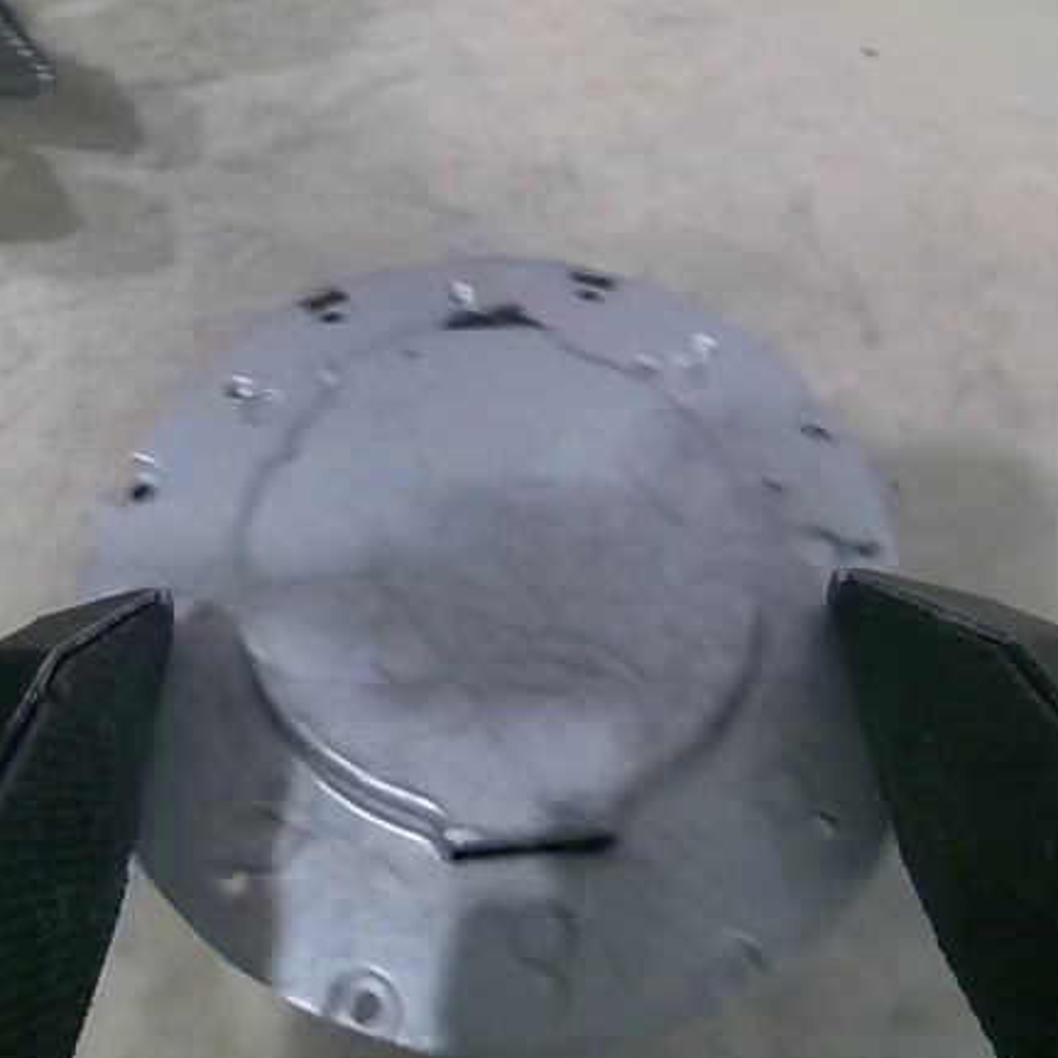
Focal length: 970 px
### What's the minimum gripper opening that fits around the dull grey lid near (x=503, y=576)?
Close to 6.9 centimetres.

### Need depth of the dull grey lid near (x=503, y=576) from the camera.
About 10.1 centimetres from the camera.

